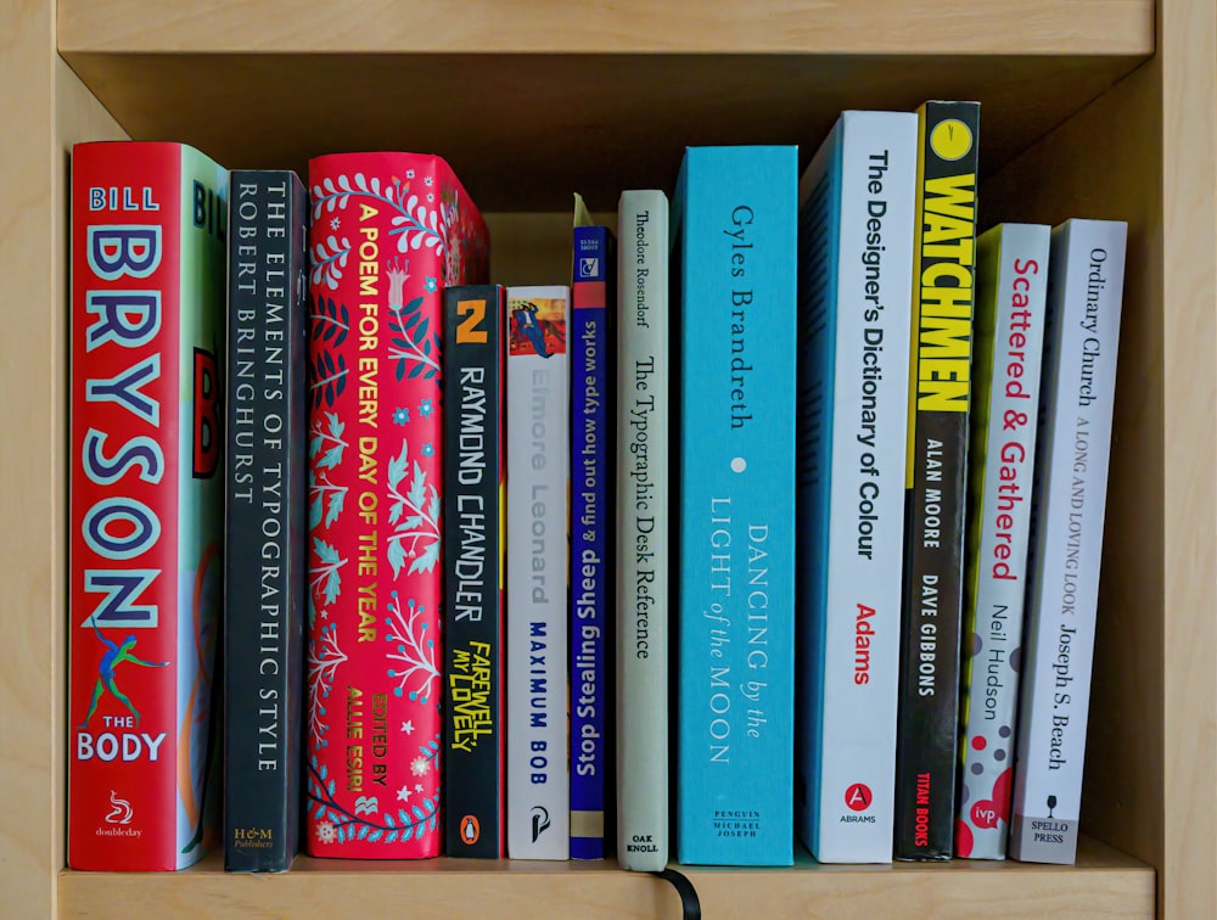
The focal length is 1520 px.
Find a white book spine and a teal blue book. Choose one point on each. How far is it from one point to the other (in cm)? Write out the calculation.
White book spine: pixel (867, 483), depth ≈ 50.6 cm
Teal blue book: pixel (736, 501), depth ≈ 50.5 cm
Offset across the image ≈ 4.4 cm
Depth offset = 50.6 - 50.5 = 0.1 cm
Distance = √(offset across the image² + depth offset²) = √(4.4² + 0.1²) = 4.4 cm
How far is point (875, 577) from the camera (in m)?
0.51
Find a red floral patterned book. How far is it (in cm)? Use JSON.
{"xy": [380, 494], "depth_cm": 51.2}
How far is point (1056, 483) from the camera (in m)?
0.52
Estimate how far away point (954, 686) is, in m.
0.51
